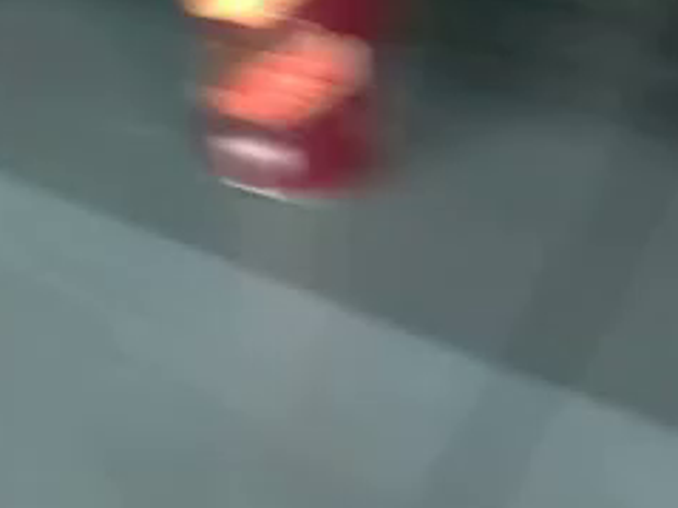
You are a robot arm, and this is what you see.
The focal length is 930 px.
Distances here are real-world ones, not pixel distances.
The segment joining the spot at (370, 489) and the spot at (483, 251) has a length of five inches.
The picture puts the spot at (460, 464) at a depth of eleven inches.
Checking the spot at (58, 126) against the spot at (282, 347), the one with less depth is the spot at (282, 347).
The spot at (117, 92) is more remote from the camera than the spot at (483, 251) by three inches.
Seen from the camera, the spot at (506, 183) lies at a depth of fifteen inches.
